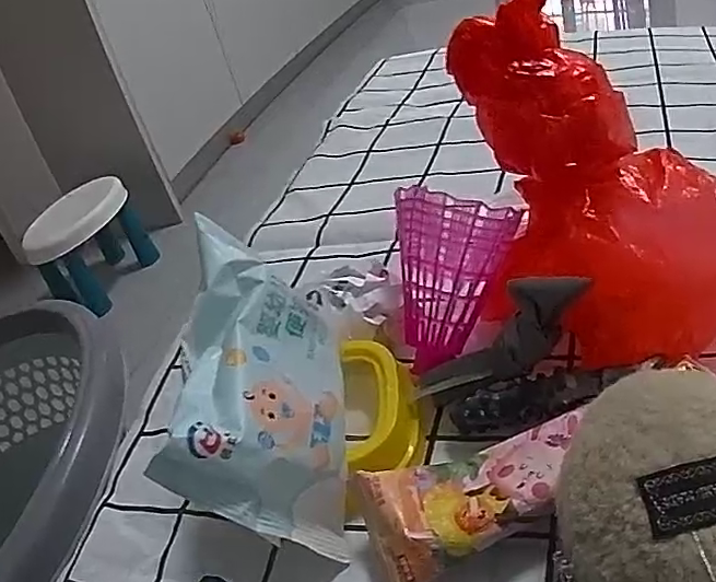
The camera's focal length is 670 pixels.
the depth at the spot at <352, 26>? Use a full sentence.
The distance between the lens and the spot at <352, 26> is 258.5 cm.
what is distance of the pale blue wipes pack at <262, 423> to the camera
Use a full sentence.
The pale blue wipes pack at <262, 423> sits 19.0 cm from the camera.
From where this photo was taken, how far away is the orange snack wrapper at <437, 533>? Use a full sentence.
From the look of it, the orange snack wrapper at <437, 533> is 18.2 cm from the camera.
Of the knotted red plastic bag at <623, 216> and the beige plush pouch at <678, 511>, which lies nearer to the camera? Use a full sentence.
In this photo, of the knotted red plastic bag at <623, 216> and the beige plush pouch at <678, 511>, the one closer to the camera is the beige plush pouch.
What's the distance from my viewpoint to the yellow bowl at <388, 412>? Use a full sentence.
Measured from the camera, the yellow bowl at <388, 412> is 22.5 cm away.
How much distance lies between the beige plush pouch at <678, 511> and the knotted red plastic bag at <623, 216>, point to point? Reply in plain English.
Straight-line distance, the beige plush pouch at <678, 511> to the knotted red plastic bag at <623, 216>: 10.6 cm.
